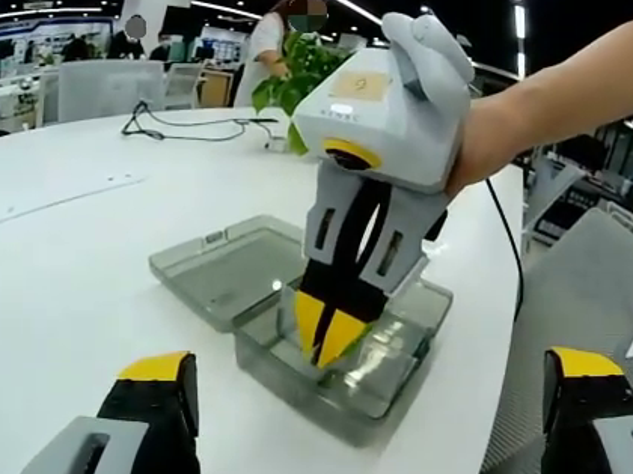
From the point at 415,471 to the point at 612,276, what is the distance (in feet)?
0.920

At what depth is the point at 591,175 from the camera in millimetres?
2253

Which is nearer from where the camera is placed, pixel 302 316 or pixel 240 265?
pixel 302 316

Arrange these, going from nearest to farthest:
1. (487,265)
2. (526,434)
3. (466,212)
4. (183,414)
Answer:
(183,414) → (526,434) → (487,265) → (466,212)

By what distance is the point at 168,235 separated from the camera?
1.174 feet

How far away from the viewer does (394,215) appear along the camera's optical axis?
0.172 metres

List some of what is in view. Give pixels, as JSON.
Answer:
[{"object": "box", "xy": [332, 404]}]

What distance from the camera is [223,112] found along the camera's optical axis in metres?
1.151

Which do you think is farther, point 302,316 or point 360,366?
point 360,366

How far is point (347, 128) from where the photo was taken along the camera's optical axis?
0.122m

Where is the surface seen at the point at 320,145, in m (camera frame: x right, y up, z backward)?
(0.001, 0.041, -0.139)

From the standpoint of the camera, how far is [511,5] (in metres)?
2.834

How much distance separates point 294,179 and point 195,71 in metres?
2.623

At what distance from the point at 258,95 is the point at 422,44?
0.622 m

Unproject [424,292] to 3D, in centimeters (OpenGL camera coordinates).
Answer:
(9.9, -5.3, -28.0)

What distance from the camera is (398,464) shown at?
0.541 ft

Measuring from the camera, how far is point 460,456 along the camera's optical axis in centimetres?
16.8
